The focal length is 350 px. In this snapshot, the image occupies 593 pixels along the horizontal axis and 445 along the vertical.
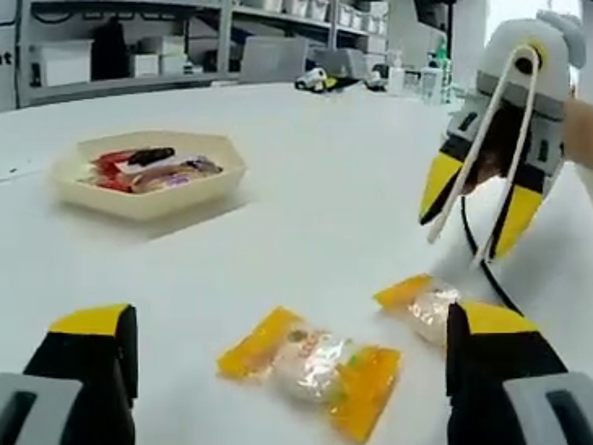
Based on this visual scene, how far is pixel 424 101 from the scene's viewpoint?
45.32 inches

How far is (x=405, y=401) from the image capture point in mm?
141

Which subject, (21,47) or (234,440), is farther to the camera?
(21,47)

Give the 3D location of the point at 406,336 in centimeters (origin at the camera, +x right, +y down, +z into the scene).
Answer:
(6.1, 6.6, 18.0)

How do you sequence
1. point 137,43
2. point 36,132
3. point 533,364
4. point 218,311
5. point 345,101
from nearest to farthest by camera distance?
point 533,364
point 218,311
point 36,132
point 345,101
point 137,43

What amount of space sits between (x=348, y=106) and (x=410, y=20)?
14.737 feet

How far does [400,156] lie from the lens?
1.675 ft

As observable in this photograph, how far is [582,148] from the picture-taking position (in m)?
0.222

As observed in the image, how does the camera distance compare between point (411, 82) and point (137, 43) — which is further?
point (137, 43)

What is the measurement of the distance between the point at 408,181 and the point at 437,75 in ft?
2.993

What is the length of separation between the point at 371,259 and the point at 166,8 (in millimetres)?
2503

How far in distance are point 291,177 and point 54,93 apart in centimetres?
193.0

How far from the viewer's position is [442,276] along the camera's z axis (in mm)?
233

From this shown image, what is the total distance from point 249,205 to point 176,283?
130 mm

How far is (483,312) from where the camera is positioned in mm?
101

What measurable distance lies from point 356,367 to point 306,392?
25 millimetres

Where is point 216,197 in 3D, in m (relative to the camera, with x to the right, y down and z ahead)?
(-0.077, -0.023, 0.329)

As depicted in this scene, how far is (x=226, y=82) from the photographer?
2.268 metres

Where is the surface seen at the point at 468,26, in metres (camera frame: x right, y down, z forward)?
(2.562, -2.718, 3.945)

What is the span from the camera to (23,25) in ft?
3.839

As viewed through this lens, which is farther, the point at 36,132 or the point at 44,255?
the point at 36,132

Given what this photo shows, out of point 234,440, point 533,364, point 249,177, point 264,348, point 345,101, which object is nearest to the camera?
point 533,364

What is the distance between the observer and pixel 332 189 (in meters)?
0.371
